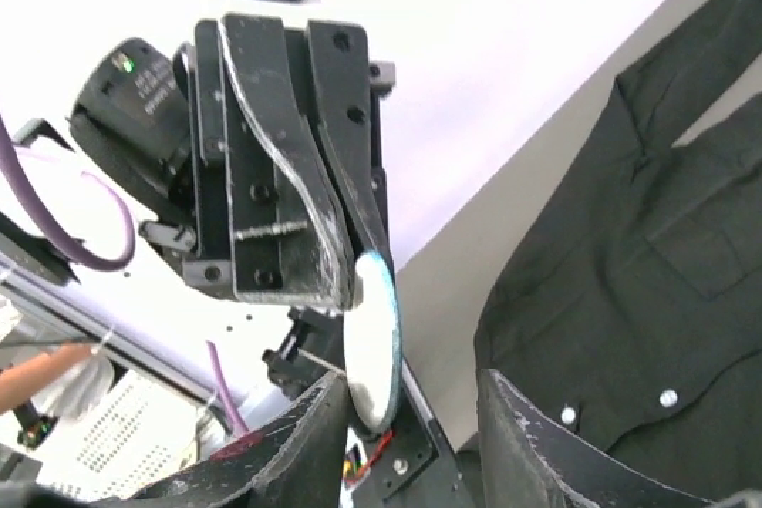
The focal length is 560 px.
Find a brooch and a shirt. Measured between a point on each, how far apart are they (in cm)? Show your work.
Brooch: pixel (373, 335), depth ~ 12.9 cm
Shirt: pixel (725, 245), depth ~ 42.6 cm
Offset in the image plane ~ 24.9 cm
Depth offset = 42.6 - 12.9 = 29.7 cm
Distance = sqrt(offset in the image plane**2 + depth offset**2) = sqrt(24.9**2 + 29.7**2) = 38.8 cm
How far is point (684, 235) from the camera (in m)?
0.46
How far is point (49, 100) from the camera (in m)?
0.64
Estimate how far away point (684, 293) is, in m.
0.42
